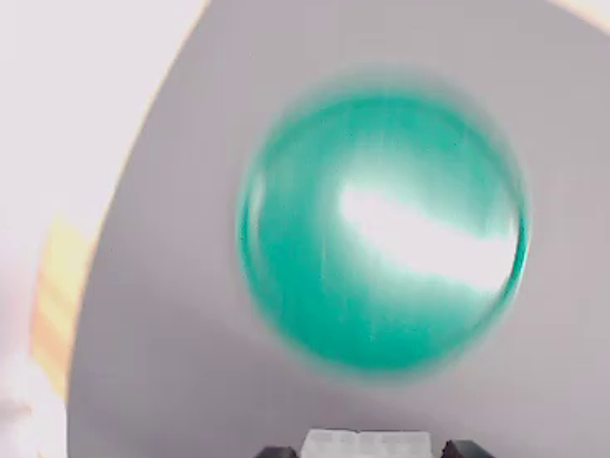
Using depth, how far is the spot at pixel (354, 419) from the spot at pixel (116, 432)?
0.102 m

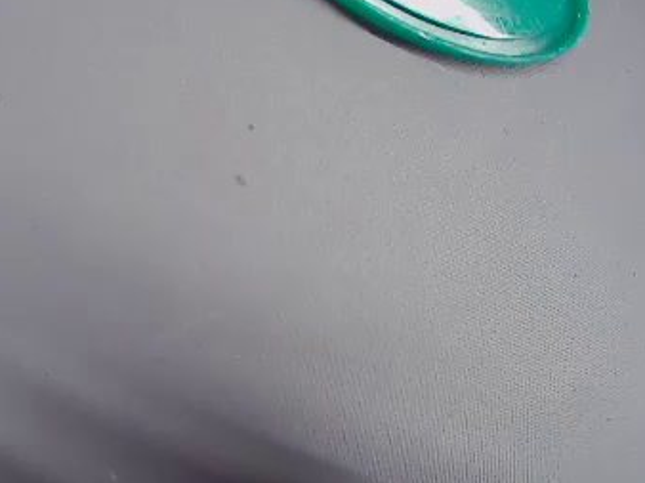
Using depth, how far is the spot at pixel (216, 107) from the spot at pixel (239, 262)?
0.026 m

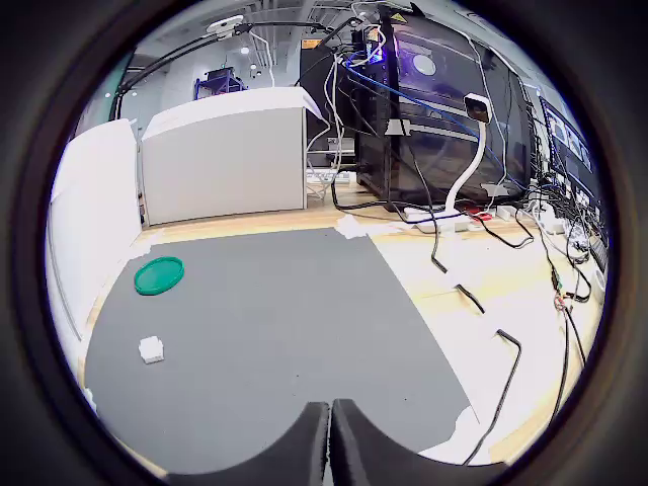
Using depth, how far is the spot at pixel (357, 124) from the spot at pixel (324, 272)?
0.395 m

